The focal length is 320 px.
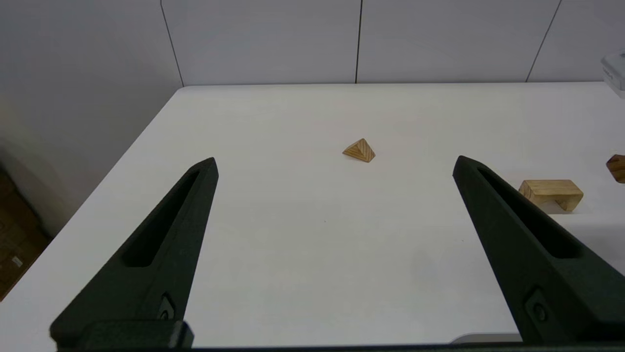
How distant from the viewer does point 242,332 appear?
0.283 metres

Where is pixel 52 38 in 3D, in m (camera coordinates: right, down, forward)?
(-0.554, -0.296, 0.656)

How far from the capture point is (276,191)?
0.430 m

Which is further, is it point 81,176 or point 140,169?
point 81,176

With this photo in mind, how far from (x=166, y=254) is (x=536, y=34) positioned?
2.706 ft

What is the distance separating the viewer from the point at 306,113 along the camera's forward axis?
60.2cm

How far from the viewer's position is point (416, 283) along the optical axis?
32.1 centimetres

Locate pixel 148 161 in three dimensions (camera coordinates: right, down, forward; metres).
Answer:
(-0.261, -0.029, 0.486)

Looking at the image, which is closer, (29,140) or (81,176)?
(29,140)

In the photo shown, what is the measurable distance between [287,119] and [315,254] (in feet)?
1.020

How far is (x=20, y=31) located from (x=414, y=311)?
35.30 inches

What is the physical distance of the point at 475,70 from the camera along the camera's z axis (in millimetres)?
701

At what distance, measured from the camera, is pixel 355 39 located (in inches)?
25.79

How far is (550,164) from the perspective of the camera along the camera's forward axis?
1.562 ft

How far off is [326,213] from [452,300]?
0.169m

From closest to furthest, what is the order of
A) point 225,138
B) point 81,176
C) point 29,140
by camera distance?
point 225,138 → point 29,140 → point 81,176

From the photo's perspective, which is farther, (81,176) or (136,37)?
(81,176)

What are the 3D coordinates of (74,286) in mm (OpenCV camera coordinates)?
(-247, 108, 318)

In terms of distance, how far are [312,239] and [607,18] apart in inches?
29.83

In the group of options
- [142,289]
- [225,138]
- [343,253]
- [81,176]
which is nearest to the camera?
[142,289]

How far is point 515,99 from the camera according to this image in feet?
2.114

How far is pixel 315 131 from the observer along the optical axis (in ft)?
1.815

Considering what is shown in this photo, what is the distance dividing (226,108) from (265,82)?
0.139m
